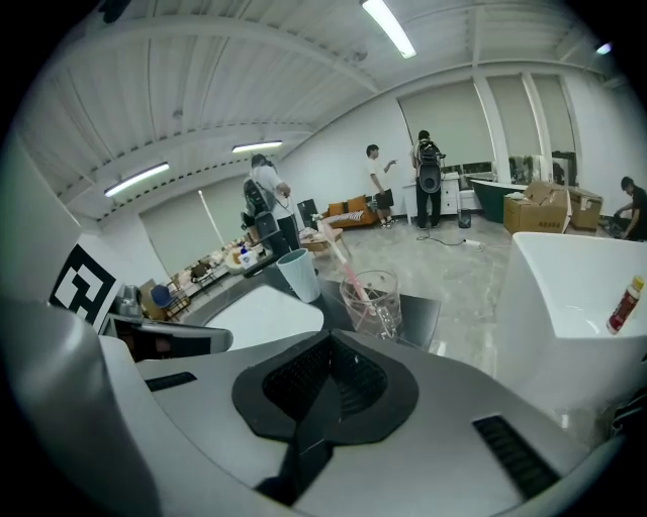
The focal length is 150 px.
What's nearer the camera in this picture, the point at column 458, row 202 or the point at column 354, row 139? Answer in a sentence. Pretty sure it's the point at column 458, row 202.
What's nearer the camera in this picture, the point at column 433, row 234 or the point at column 342, row 215? Answer in a sentence. Pretty sure it's the point at column 433, row 234.
What's nearer the camera in this picture, the point at column 307, row 161 or the point at column 425, row 257? Answer in a sentence. Pretty sure it's the point at column 425, row 257.
Say the depth of the point at column 386, row 221. In m, please. No need to be exact. Tell me briefly. About 3.1 m.
